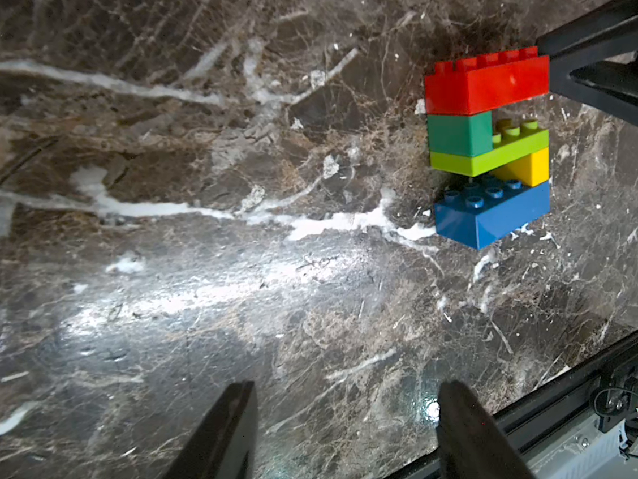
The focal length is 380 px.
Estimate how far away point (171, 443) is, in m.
0.167
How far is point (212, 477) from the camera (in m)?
0.066
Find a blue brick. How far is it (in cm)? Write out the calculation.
Location: (480, 214)
Endpoints: (438, 231), (547, 181)
Span in pixels = √((547 - 438)² + (231 - 181)²) = 120 px
True span ≈ 7.0 cm
Depth = focal length · true span / span in pixels = 380 · 7.0 / 120 = 22.2 cm
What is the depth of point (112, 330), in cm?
14.8
